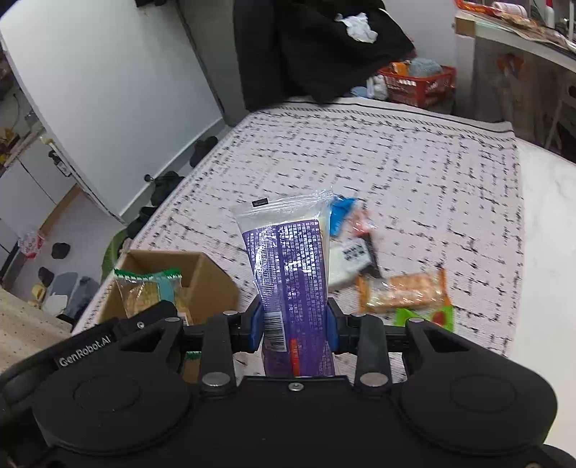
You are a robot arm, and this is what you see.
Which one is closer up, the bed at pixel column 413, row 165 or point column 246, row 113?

bed at pixel column 413, row 165

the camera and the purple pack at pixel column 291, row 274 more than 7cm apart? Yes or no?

Yes.

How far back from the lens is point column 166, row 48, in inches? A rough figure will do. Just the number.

42

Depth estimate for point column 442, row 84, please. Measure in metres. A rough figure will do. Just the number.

0.49

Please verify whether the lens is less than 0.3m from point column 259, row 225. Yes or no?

Yes.

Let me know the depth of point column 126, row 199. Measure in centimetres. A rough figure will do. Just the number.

124

